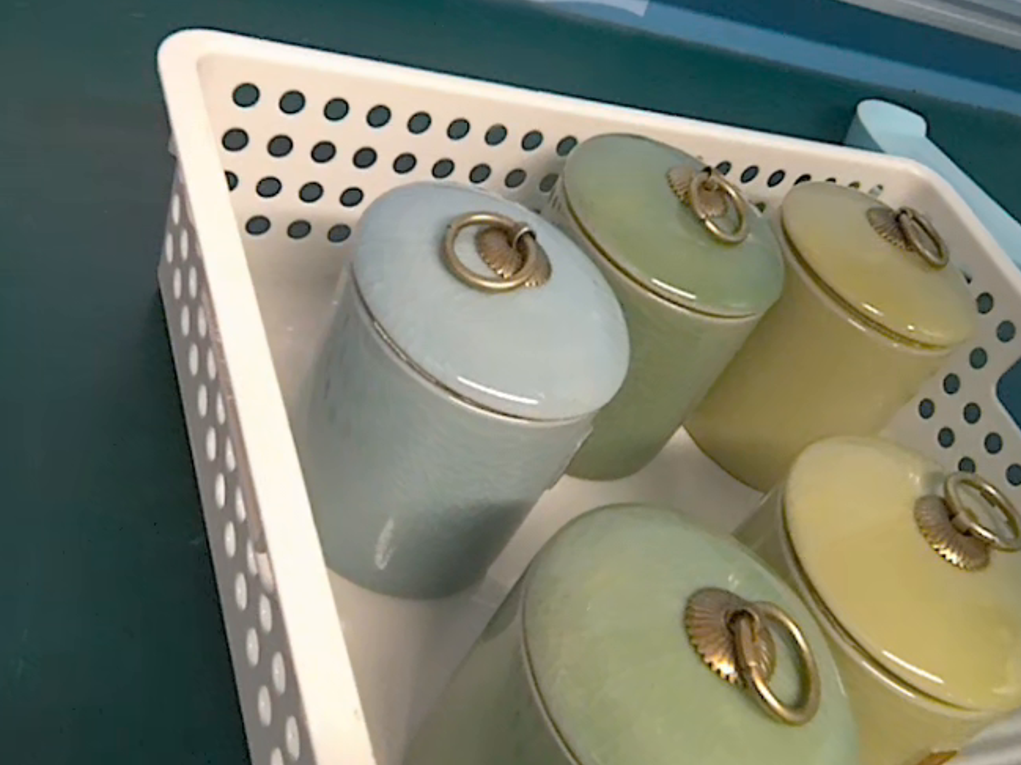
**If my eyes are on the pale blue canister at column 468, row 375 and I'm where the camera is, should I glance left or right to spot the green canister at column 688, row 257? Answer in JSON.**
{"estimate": "right"}

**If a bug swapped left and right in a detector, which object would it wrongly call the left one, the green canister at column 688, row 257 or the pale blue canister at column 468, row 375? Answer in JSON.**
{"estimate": "the green canister"}

